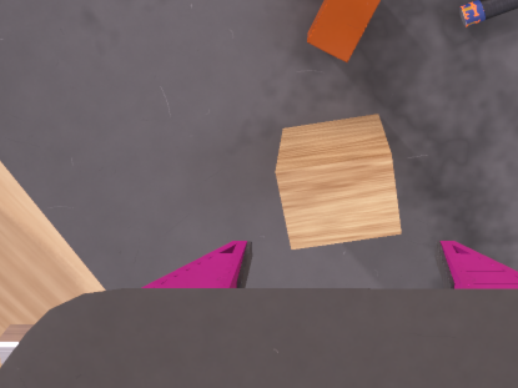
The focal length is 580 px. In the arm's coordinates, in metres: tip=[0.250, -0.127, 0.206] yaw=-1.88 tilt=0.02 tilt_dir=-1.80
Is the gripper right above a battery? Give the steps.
Battery: at (507, 0)
Spot straight below the gripper: (330, 88)
Gap right in the picture ≈ 0.085 m
Gap up in the picture ≈ 0.046 m
Picture right, in the arm's axes = (cos(yaw), sin(yaw)) = (cos(-1.88), sin(-1.88)) = (-0.304, -0.953)
Picture up, in the arm's axes = (-sin(yaw), cos(yaw)) = (0.953, -0.304)
Move = gap right * picture right + gap up * picture up = 0.085 * (-0.304, -0.953) + 0.046 * (0.953, -0.304) = (0.018, -0.095) m
Target = tip + move = (0.250, -0.127) + (0.018, -0.095) = (0.268, -0.222) m
Distance to move = sqrt(0.018^2 + (-0.095)^2) = 0.097 m
Lined up (within 0.02 m)? 0.097 >= 0.02, so no
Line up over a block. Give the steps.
Block: at (337, 182)
Spot straight below the gripper: (330, 88)
Gap right in the picture ≈ 0.002 m
Gap up in the picture ≈ -0.028 m
Picture right, in the arm's axes = (cos(yaw), sin(yaw)) = (cos(-1.88), sin(-1.88)) = (-0.304, -0.953)
Picture up, in the arm's axes = (-sin(yaw), cos(yaw)) = (0.953, -0.304)
Move = gap right * picture right + gap up * picture up = 0.002 * (-0.304, -0.953) + (-0.028) * (0.953, -0.304) = (-0.027, 0.007) m
Target = tip + move = (0.250, -0.127) + (-0.027, 0.007) = (0.223, -0.120) m
Distance to move = sqrt((-0.027)^2 + 0.007^2) = 0.028 m
Lined up before the move (within 0.02 m)? 0.028 >= 0.02, so no
